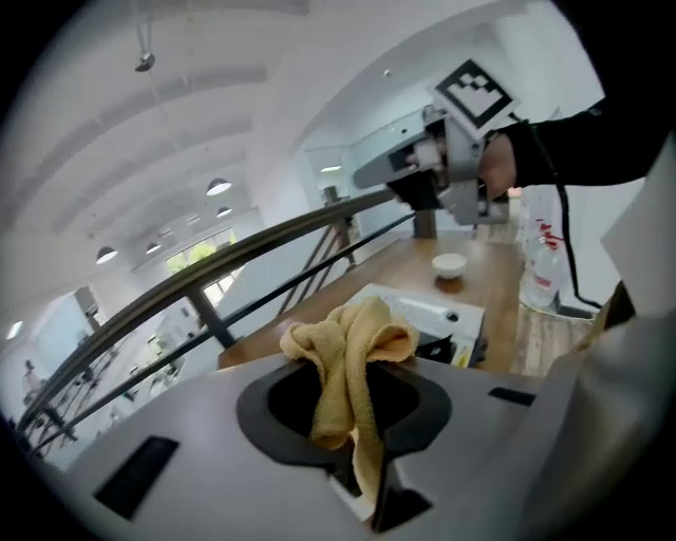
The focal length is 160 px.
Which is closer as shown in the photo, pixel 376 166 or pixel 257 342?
pixel 376 166

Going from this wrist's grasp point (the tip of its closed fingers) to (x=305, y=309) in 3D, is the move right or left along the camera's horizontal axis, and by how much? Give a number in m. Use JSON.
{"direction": "left", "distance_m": 0.120}

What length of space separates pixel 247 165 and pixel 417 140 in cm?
566.5

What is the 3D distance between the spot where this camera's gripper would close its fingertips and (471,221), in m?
0.172

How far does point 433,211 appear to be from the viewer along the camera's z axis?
1272mm

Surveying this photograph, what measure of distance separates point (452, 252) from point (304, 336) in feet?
2.212

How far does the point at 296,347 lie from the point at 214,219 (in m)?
6.473

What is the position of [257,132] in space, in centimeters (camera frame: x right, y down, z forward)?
(-181.7, -307.2, 269.9)

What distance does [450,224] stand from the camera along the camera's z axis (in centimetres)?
263.7

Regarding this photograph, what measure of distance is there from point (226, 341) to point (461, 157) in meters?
0.751

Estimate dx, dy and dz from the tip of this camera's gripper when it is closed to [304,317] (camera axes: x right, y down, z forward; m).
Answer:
(-0.116, 0.103, 0.388)

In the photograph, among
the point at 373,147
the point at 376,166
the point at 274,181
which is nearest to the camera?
the point at 376,166

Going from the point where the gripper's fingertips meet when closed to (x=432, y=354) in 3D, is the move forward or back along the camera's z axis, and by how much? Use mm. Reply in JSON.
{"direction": "forward", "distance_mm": 70}

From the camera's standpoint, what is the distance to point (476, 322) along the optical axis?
193mm

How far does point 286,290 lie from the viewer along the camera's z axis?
0.638 metres

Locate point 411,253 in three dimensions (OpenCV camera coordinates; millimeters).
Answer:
(327, -72, 675)

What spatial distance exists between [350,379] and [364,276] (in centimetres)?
55.5

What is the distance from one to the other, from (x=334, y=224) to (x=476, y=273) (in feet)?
7.053

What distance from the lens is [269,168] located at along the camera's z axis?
10.702 ft

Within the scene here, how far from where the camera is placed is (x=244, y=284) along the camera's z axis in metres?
1.795

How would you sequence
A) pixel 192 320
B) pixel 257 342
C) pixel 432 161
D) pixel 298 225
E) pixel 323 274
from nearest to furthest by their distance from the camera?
pixel 432 161, pixel 257 342, pixel 298 225, pixel 323 274, pixel 192 320

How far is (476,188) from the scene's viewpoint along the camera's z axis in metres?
0.115

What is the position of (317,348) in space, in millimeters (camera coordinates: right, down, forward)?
(-11, 44, 82)

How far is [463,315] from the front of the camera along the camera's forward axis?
0.706 feet

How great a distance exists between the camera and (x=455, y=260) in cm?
43.1

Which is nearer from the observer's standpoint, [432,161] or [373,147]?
[432,161]

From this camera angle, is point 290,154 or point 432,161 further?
point 290,154
